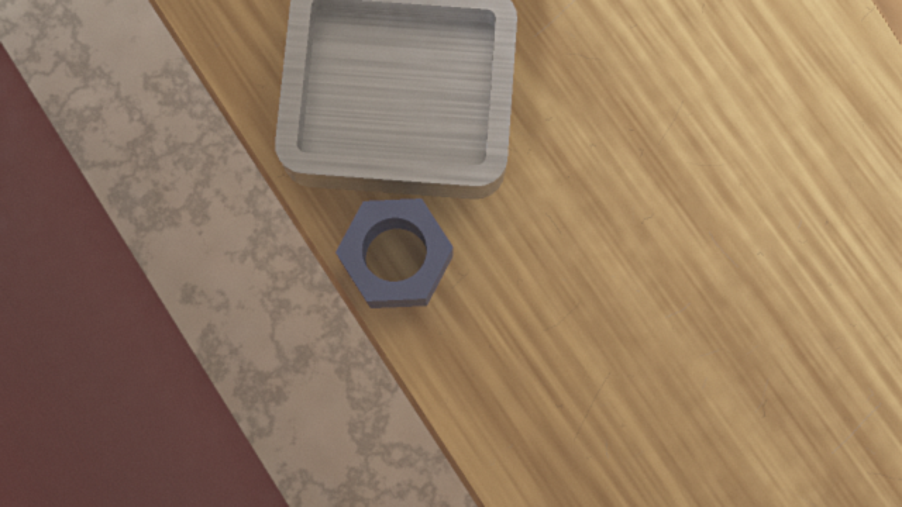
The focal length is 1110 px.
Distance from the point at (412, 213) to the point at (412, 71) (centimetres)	5.2 centimetres
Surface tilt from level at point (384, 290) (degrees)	0°
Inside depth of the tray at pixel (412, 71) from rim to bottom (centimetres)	1.1 centimetres
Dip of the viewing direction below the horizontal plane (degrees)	79°
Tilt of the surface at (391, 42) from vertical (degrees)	90°
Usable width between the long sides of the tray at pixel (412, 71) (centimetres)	5.3 centimetres
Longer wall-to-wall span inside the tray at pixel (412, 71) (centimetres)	6.1 centimetres
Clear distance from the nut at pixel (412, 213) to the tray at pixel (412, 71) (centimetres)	0.5 centimetres
